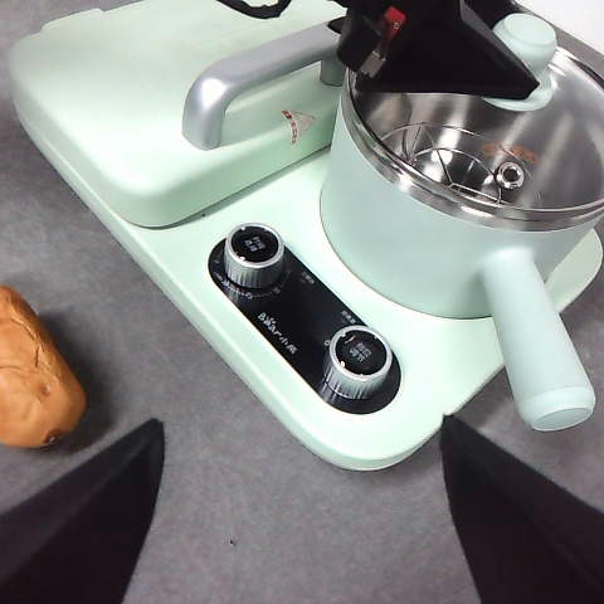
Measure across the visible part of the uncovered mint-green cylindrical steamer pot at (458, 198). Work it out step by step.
Real size ≈ 14.5 cm
Edges: (324, 185), (586, 232)
Size in pixels = √((586 − 324)² + (232 − 185)²) = 266 px
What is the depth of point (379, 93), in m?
0.322
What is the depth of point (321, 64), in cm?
36.7
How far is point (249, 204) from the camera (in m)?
0.359
